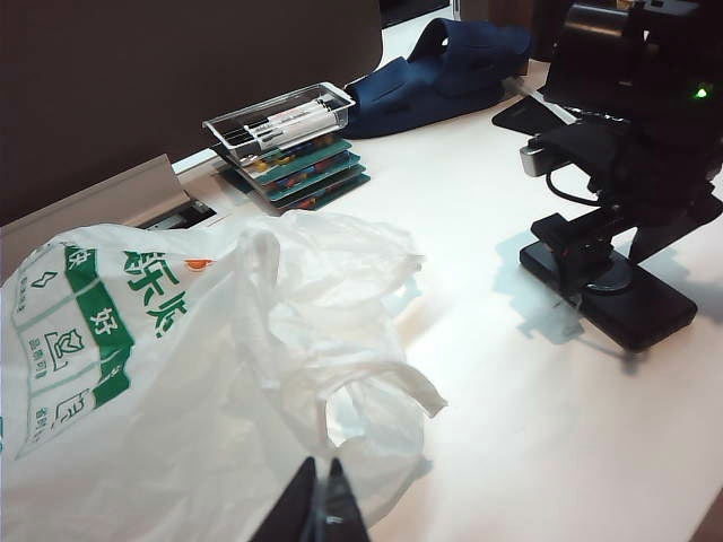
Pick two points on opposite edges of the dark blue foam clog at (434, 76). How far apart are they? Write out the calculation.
Real size: about 13.2 cm
Opposite edges: (422, 31), (446, 118)
Apparent size = sqrt((446 - 422)^2 + (118 - 31)^2) = 90 px
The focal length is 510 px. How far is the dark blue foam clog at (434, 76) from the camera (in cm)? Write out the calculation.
Depth = focal length * real size / apparent size = 510 * 13.2 / 90 = 74.8 cm
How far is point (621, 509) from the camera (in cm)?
31.8
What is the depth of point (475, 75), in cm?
72.6
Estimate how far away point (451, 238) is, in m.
0.543
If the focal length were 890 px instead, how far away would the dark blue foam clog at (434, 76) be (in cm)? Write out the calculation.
Depth = focal length * real size / apparent size = 890 * 13.2 / 90 = 130.5 cm
